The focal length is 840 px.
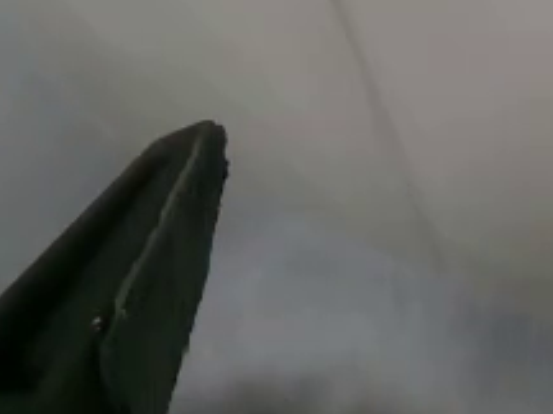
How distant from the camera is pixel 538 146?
0.480 m

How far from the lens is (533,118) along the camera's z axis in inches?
18.07

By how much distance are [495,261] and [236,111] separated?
24.5 centimetres

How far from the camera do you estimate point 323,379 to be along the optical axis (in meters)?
0.903

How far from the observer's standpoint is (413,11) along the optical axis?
44.1 cm

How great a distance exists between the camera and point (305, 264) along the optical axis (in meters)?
0.955

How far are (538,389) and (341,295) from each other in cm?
24.0

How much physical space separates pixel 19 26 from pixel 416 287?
456 mm

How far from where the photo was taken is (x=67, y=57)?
83.2 centimetres

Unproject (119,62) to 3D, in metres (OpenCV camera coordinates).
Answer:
(-0.129, -0.125, 0.768)

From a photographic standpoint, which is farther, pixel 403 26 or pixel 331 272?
pixel 331 272

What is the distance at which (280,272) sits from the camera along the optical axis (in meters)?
0.981

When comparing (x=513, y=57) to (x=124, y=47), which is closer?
(x=513, y=57)

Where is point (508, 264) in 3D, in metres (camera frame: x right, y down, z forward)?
(0.185, 0.047, 0.664)

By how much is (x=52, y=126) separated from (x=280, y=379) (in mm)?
344

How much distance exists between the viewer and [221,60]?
64.2 cm

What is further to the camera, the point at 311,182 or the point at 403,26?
the point at 311,182

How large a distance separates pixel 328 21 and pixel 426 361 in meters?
0.469

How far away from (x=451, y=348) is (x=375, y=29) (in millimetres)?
473

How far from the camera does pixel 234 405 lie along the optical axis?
0.933 m

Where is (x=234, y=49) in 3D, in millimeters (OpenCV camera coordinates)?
(-28, -111, 612)
